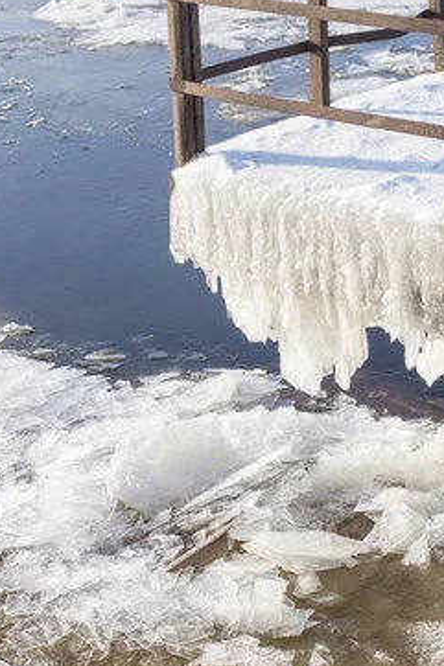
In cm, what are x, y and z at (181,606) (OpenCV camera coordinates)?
(-15, 104, 542)

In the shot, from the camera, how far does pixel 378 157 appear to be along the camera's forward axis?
18.7 ft

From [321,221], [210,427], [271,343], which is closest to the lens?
[321,221]

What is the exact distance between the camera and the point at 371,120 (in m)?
5.36

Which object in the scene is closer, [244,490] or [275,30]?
[244,490]

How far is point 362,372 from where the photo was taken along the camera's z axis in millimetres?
7505

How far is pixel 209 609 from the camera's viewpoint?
5.38 meters

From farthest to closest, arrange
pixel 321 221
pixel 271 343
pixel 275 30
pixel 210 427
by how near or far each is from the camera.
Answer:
pixel 275 30 > pixel 271 343 > pixel 210 427 > pixel 321 221

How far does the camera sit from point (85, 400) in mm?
7170

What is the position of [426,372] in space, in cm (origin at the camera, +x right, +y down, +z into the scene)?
(96, 19, 668)

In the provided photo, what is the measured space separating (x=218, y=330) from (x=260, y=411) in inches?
51.4

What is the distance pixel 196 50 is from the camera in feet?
19.2

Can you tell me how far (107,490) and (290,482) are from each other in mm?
798

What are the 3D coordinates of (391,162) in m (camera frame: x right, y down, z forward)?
(0.68, -0.68, 5.64)

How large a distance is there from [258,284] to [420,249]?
0.80 meters

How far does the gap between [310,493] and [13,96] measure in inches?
271

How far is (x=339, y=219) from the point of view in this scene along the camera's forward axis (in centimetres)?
529

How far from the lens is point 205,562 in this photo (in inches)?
225

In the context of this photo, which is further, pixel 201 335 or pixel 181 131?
pixel 201 335

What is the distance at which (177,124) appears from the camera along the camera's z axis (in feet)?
19.5

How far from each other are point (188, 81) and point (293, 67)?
6544 millimetres

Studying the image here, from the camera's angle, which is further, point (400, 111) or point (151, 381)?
point (151, 381)

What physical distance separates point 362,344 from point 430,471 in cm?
92
